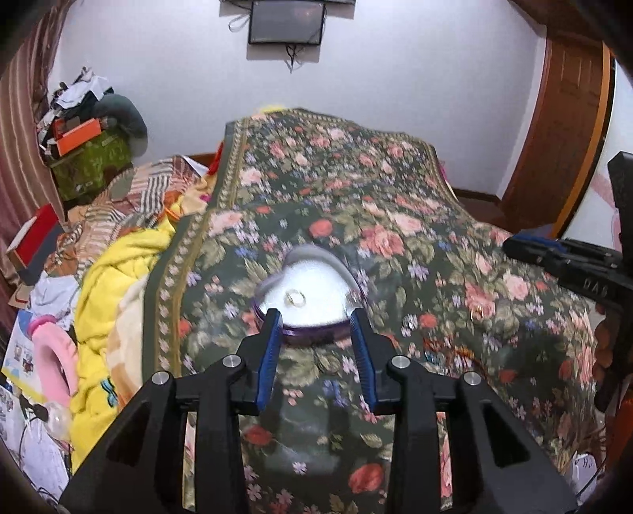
In camera coordinates, the yellow blanket at (110, 285) has a depth of two hundred sixty-one millimetres.
By my estimate, the purple heart-shaped tin at (306, 292) is two hundred twenty-three millimetres from the camera.
In this image, the depth of the spot at pixel (163, 116) is roughly one thousand ninety-one millimetres.
